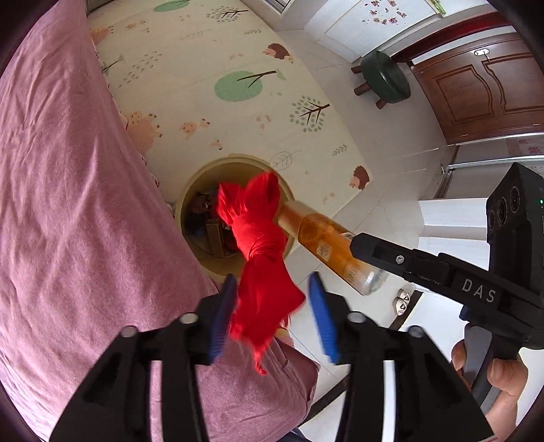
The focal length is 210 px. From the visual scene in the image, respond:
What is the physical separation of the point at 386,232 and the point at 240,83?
1.05m

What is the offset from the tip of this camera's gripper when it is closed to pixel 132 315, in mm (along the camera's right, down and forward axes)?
(-135, 50, 25)

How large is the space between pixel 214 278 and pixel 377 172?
1.01 m

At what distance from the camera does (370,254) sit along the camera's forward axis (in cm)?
12.9

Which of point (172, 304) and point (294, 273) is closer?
point (172, 304)

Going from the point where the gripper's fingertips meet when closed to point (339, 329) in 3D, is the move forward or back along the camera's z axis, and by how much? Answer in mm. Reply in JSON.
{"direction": "back", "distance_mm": 54}

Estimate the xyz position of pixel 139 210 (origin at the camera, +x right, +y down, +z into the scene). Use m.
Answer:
(-0.141, -0.018, 0.189)

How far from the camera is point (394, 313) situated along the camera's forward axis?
113.7 cm

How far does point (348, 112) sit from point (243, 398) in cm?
118.8

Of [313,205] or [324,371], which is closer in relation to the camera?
[313,205]

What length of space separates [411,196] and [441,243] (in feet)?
1.24

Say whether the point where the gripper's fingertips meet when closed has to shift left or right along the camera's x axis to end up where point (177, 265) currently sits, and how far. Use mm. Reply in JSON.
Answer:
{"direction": "left", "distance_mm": 100}

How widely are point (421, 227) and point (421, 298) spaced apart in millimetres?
515

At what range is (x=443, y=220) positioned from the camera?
1.06 m

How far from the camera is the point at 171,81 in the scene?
0.59 metres

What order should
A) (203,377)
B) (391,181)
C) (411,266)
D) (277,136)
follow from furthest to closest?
(391,181) → (277,136) → (203,377) → (411,266)

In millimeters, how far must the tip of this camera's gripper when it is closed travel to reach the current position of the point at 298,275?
734

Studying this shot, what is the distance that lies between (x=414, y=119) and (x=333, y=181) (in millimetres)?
1186

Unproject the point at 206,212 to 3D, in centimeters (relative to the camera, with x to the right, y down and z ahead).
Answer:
(-19.8, -4.4, 60.0)

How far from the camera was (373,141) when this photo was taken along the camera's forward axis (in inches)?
39.73

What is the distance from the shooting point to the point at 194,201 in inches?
22.94

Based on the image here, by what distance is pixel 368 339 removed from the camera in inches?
2.59

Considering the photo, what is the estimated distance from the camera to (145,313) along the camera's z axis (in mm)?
159

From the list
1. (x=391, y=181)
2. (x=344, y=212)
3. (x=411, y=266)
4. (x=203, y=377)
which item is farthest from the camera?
(x=391, y=181)

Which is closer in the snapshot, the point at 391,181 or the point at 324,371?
the point at 324,371

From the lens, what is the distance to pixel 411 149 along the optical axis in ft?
3.92

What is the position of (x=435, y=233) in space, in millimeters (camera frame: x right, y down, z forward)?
(1110, 37, 1112)
